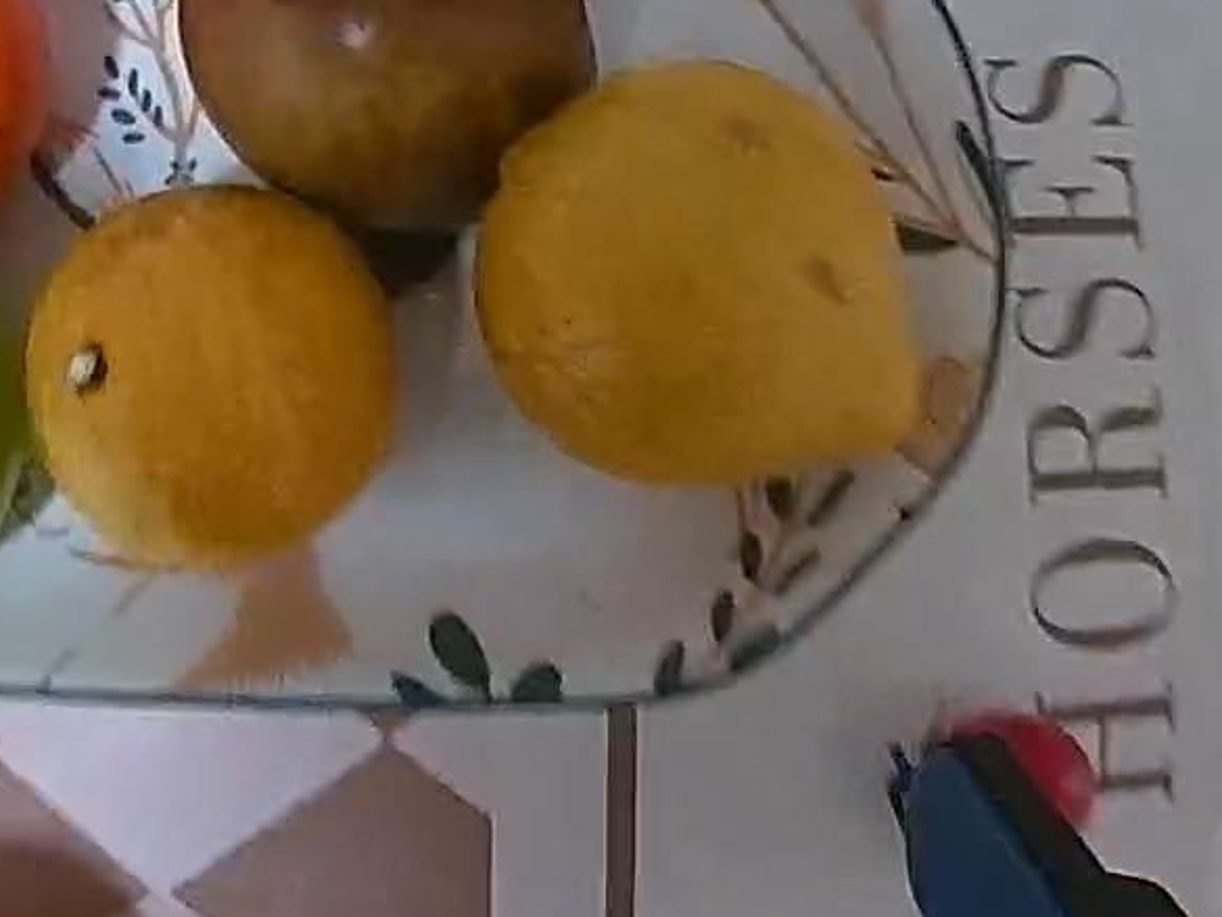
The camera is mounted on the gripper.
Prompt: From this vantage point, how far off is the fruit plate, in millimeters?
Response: Approximately 208 millimeters

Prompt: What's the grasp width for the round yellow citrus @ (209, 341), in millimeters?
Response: Approximately 53 millimeters

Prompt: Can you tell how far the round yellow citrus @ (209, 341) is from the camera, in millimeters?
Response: Approximately 171 millimeters

